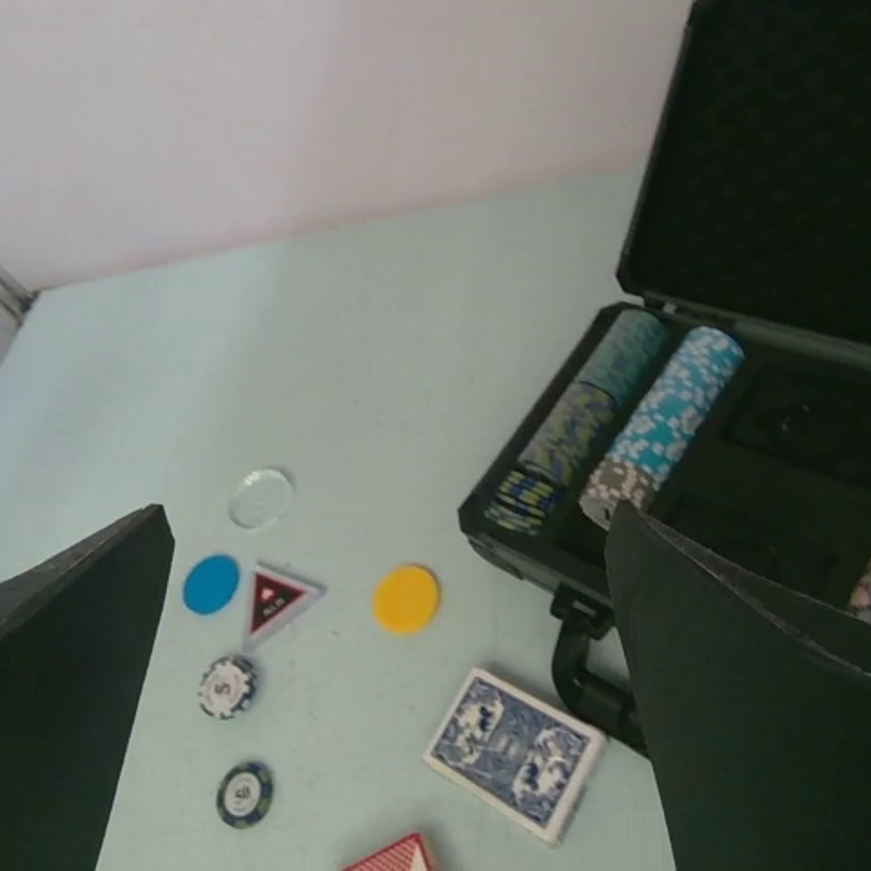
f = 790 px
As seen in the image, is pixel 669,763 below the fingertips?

yes

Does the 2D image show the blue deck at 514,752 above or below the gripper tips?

below

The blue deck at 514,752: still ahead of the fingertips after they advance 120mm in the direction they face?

no

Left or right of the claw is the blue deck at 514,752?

right

